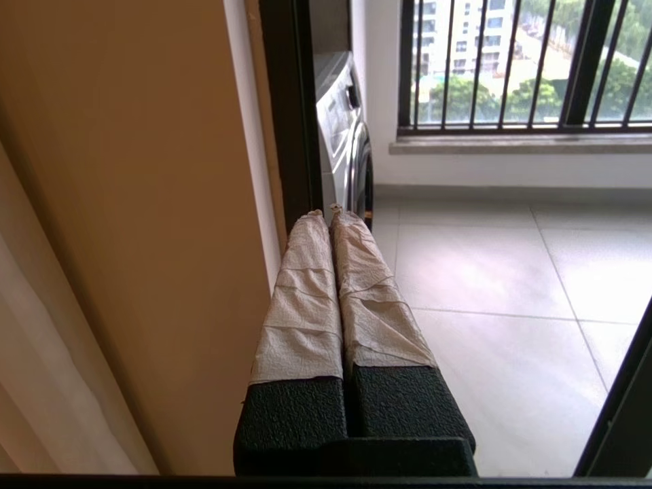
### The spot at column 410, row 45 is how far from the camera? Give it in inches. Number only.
86

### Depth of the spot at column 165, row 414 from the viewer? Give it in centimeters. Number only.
79

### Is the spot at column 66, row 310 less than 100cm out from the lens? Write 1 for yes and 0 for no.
1

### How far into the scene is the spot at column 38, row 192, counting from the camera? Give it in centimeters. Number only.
54

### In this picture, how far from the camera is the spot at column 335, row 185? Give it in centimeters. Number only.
94

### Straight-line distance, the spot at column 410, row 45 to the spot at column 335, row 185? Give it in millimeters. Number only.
1551

